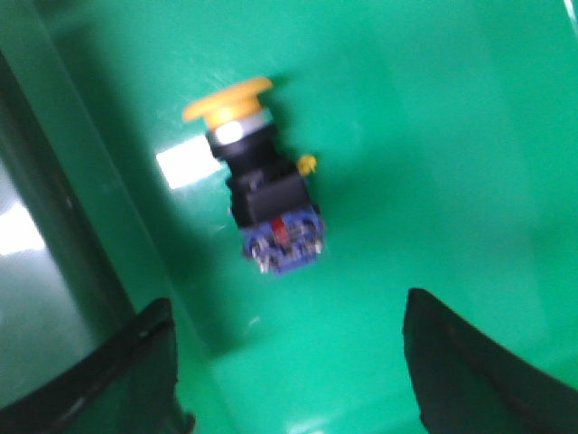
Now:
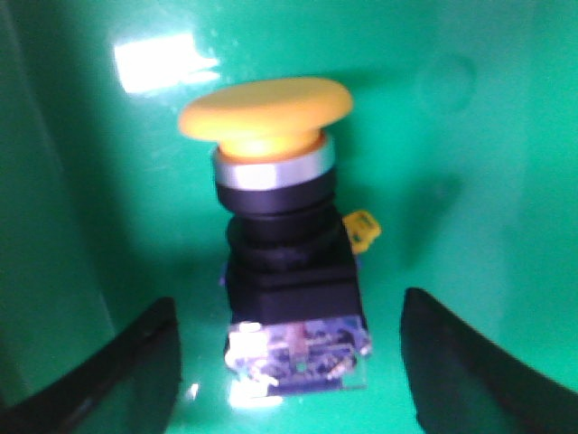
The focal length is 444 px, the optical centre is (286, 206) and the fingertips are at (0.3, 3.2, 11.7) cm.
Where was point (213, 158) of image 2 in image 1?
[207, 134]
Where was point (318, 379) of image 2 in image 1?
[300, 257]
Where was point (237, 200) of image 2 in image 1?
[223, 151]
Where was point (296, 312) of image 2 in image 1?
[271, 208]
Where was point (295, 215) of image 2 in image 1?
[257, 151]
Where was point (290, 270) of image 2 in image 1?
[262, 185]
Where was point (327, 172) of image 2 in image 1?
[270, 124]
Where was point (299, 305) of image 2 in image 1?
[271, 202]
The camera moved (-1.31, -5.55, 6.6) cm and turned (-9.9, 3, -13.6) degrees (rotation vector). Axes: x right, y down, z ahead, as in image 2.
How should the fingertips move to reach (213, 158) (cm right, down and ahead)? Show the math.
In image 1: (207, 134)
Lens distortion: small
Corrected for the turn = (207, 134) rotated by (9.9, -3, 13.6) degrees = (208, 31)
Shift in y = 31 − 158 = -127 px
Pixels from centre = 31 − 206 = -175 px
Depth = (focal length × move down − pixels from centre × move ahead) / shift = (444 × (-5.55) − (-175) × 6.6) / (-127) = (-2464.2 − (-1155)) / (-127) = -1309.2 / (-127) = 10.3 cm
Right of the camera = (x − centre x) × depth / focal length = (213 − 286) × 10.3 / 444 = -1.7 cm
Down from the camera = (y − centre y) × depth / focal length = (158 − 206) × 10.3 / 444 = -1.1 cm
Offset = (right, down, depth) − fingertips = (-1.7, -1.1, 10.3) − (0.3, 3.2, 11.7) = (-2.0, -4.3, -1.4) cm
Between the fingers? no
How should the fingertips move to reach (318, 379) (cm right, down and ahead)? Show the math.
In image 1: (300, 257)
Lens distortion: small
Corrected for the turn = (300, 257) rotated by (9.9, -3, 13.6) degrees = (274, 180)
Shift in y = 180 − 379 = -199 px
Pixels from centre = 180 − 206 = -26 px
Depth = (focal length × move down − pixels from centre × move ahead) / shift = (444 × (-5.55) − (-26) × 6.6) / (-199) = (-2464.2 − (-171.6)) / (-199) = -2292.6 / (-199) = 11.5 cm
Right of the camera = (x − centre x) × depth / focal length = (318 − 286) × 11.5 / 444 = 0.8 cm
Down from the camera = (y − centre y) × depth / focal length = (379 − 206) × 11.5 / 444 = 4.5 cm
Offset = (right, down, depth) − fingertips = (0.8, 4.5, 11.5) − (0.3, 3.2, 11.7) = (0.5, 1.3, -0.2) cm
Between the fingers? maybe
